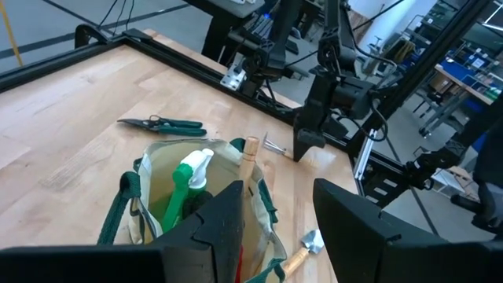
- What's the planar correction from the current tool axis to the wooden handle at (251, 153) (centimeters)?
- 1.4 cm left / 5.9 cm down
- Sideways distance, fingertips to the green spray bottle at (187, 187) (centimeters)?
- 7.2 cm left
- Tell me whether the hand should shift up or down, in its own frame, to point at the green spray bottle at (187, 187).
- down
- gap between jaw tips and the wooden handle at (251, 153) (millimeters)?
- roughly 194 mm
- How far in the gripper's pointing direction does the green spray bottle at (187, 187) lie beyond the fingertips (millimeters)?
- roughly 111 mm
